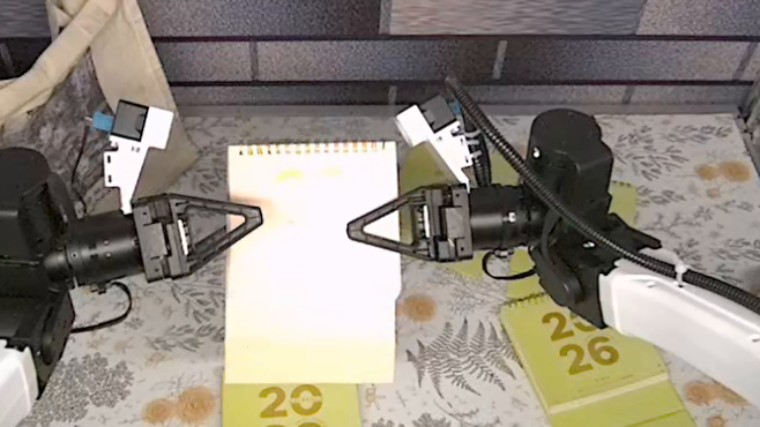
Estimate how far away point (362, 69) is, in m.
1.229
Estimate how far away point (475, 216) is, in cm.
72.2
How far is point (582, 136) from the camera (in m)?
0.680
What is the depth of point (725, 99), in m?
1.272
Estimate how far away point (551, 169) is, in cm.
68.3
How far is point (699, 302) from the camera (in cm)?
58.6
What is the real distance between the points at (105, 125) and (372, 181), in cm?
23.1
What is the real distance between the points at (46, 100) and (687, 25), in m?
0.860
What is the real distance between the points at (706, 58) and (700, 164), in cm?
15.9
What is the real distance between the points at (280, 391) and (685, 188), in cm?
62.8
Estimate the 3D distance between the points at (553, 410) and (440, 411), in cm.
12.5
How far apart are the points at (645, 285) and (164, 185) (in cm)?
70.3
